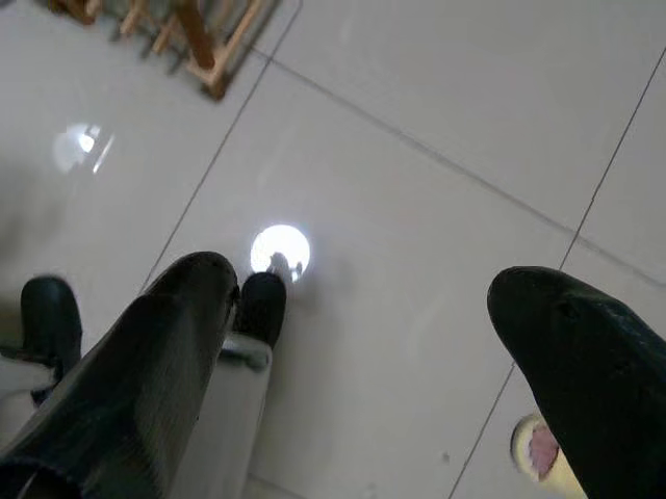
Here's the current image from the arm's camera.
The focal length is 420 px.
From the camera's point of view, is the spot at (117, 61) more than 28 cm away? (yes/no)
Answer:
yes
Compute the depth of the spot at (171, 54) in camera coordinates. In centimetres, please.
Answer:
About 60.8 cm.
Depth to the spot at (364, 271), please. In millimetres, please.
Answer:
Maybe 635 mm.
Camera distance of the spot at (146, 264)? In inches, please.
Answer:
About 23.9 in from the camera.
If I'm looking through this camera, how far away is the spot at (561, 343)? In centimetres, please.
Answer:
Close to 7.5 cm.
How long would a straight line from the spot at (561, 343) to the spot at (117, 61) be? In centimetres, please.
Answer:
I'd say 69.4 cm.
